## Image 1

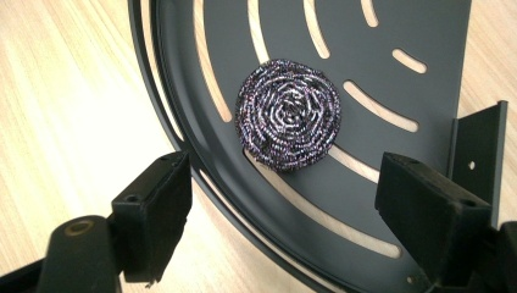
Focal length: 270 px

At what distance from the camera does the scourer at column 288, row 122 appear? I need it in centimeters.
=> I'd estimate 14.1 centimetres.
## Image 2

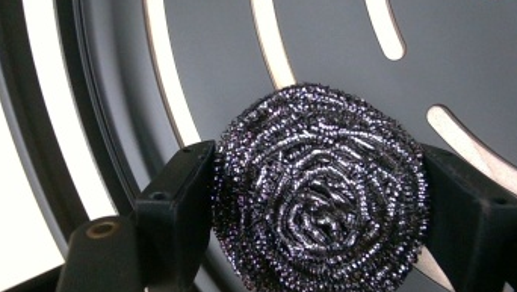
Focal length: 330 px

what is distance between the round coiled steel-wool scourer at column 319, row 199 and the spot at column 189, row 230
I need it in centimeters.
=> roughly 2.9 centimetres
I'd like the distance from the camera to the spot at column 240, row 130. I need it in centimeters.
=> The spot at column 240, row 130 sits about 7.4 centimetres away.
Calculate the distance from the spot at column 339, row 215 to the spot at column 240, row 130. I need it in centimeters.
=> It's about 2.8 centimetres.
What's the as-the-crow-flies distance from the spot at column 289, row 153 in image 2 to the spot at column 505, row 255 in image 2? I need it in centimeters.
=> Approximately 4.7 centimetres.
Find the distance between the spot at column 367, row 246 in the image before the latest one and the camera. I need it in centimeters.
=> Looks like 16.8 centimetres.
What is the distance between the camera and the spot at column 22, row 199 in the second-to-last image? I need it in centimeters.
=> Approximately 18.4 centimetres.
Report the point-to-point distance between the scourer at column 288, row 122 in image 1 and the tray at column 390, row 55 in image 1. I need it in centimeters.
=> Close to 9.8 centimetres.
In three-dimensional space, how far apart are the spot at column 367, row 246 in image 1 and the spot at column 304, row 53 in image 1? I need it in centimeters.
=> Roughly 13.5 centimetres in a straight line.
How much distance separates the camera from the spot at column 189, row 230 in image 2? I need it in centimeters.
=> Close to 7.2 centimetres.
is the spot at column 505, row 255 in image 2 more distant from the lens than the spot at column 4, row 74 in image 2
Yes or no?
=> no
